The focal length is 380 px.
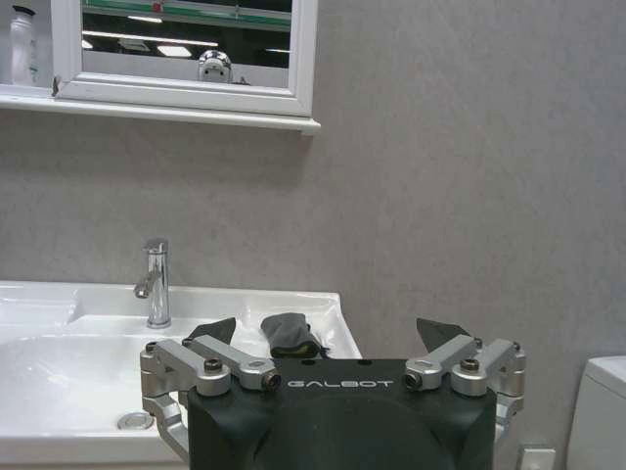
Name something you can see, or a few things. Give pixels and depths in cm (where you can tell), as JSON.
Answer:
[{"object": "tap", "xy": [156, 284]}, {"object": "towel", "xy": [290, 334], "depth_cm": 72.6}]

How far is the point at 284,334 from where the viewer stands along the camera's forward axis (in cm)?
73.1

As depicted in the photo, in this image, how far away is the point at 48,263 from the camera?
0.834 metres

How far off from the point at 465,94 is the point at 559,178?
317 millimetres

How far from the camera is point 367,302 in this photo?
3.033 ft

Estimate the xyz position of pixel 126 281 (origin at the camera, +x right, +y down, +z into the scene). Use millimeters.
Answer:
(-407, 98, 856)

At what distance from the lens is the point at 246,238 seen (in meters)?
0.866

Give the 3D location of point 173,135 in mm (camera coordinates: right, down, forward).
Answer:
(-286, -220, 812)

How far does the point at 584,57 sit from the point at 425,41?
38.3cm

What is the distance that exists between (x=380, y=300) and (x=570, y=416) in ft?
2.075

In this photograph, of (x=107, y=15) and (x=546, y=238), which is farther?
(x=546, y=238)

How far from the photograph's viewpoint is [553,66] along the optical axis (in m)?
0.863

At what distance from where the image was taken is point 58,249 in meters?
0.831

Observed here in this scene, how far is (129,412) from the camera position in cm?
70.8

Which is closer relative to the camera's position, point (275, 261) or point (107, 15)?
point (107, 15)

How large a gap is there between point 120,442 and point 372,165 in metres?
0.691

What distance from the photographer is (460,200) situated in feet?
2.943
